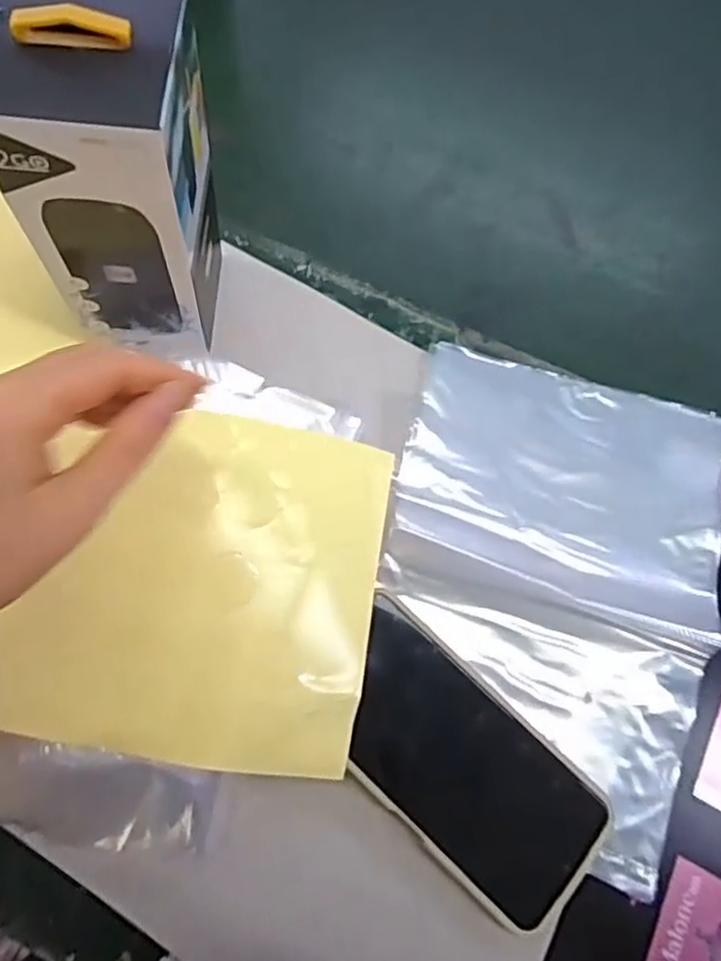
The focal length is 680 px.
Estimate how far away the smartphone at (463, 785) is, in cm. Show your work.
Edge pixels: (368, 642), (585, 861)
Real size across the view ≈ 15.6 cm
Apparent size = sqrt((585 - 368)^2 + (861 - 642)^2) = 308 px
Depth = focal length * real size / apparent size = 680 * 15.6 / 308 = 34.4 cm
